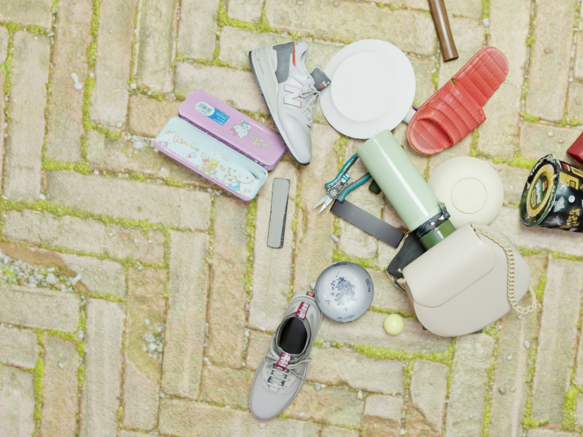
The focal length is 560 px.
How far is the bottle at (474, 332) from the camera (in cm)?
107.3
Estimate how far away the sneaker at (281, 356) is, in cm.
104.0
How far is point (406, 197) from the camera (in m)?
0.966
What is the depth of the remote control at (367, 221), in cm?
107.9
